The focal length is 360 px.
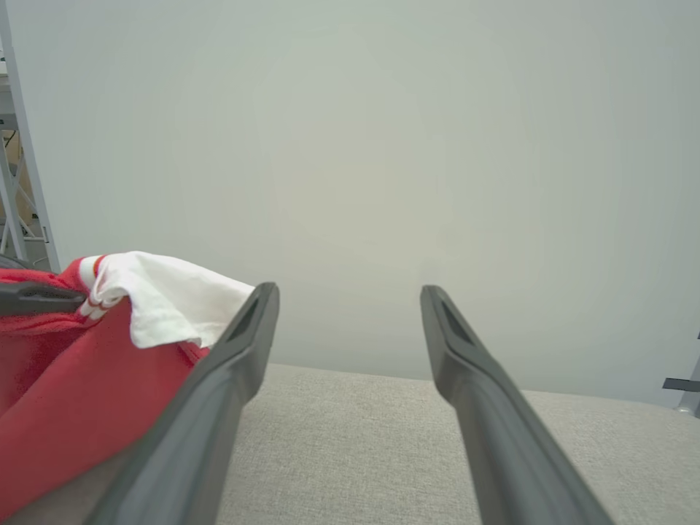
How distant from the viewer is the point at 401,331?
612mm

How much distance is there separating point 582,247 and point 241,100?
549 millimetres

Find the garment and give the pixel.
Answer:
[61, 402]

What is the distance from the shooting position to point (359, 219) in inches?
22.25

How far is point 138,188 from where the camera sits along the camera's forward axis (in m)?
0.626

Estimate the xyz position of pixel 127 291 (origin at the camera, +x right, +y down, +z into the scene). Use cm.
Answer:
(-11.5, 1.5, 17.9)

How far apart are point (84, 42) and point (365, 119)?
1.610 feet

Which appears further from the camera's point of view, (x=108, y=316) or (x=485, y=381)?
(x=108, y=316)

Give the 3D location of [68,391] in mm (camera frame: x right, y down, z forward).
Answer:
(-160, 74, 194)

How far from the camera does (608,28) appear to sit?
426mm

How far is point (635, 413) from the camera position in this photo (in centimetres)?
39.2

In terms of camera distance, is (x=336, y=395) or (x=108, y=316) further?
(x=336, y=395)

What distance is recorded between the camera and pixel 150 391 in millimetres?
241

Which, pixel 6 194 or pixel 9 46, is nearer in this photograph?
pixel 9 46

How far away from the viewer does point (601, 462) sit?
1.034 feet

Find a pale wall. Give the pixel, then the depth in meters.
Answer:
(382, 145), 0.522 meters

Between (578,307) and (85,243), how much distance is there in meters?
0.891

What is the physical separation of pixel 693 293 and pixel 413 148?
0.448 metres

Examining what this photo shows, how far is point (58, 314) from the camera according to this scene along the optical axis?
0.588 ft
